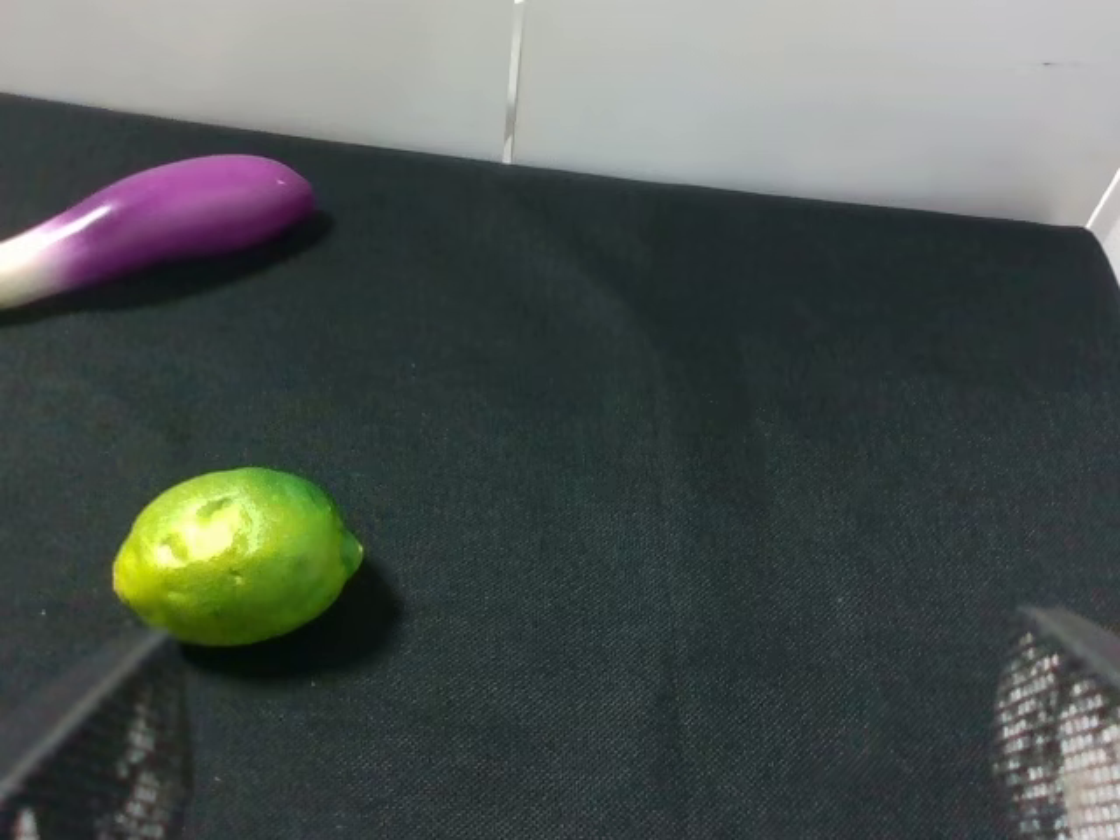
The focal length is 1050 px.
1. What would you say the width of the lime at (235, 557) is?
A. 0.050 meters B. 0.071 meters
B. 0.071 meters
